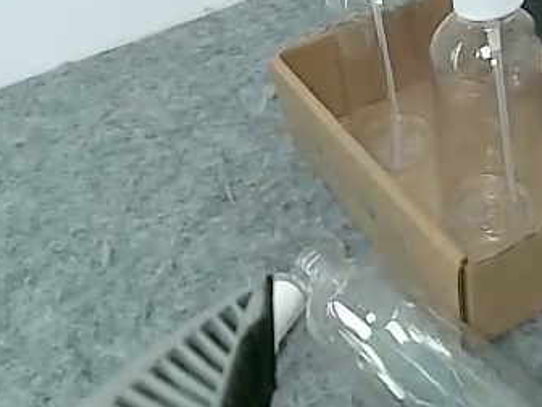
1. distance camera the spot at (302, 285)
It's roughly 299 millimeters from the lens.
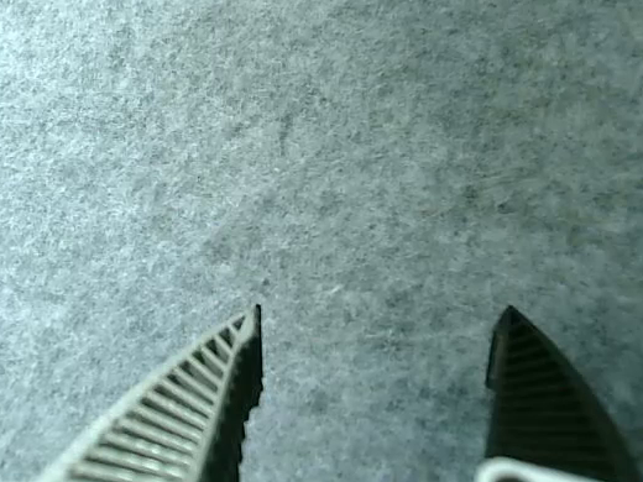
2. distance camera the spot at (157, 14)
It's roughly 231 millimeters from the lens.
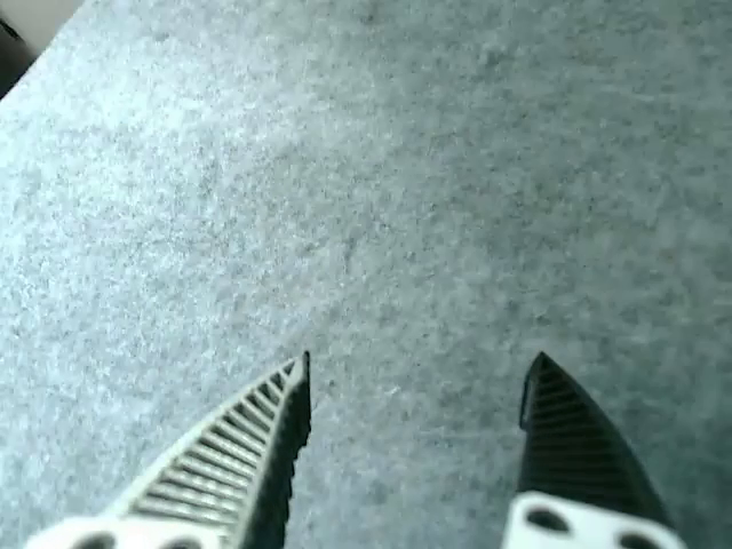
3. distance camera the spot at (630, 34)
It's roughly 210 millimeters from the lens.
